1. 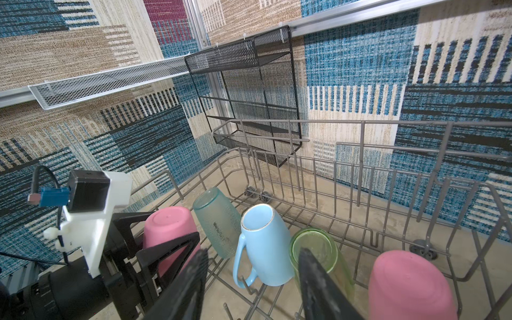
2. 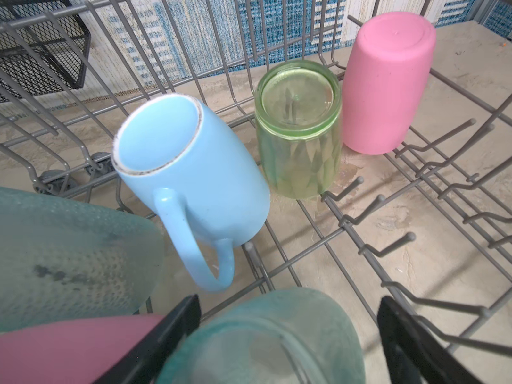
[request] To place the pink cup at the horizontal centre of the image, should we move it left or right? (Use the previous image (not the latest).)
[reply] left
